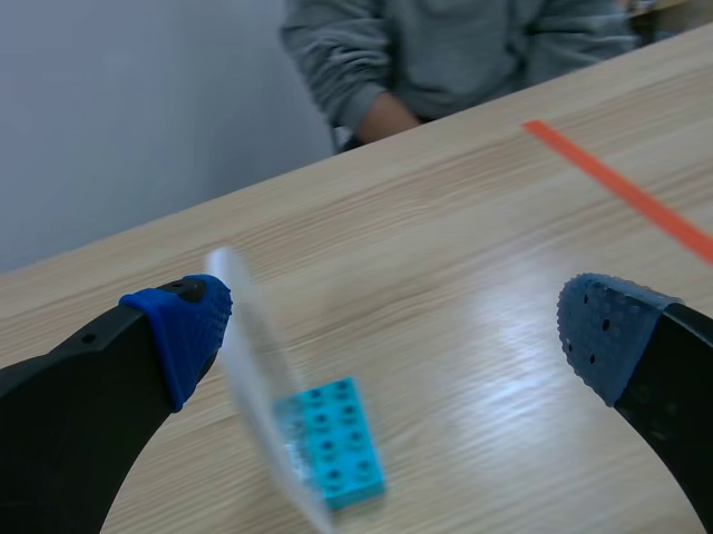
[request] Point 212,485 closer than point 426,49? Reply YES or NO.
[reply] YES.
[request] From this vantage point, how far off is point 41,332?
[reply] 37.4 cm.
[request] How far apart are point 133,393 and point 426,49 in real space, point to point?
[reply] 66.3 cm.
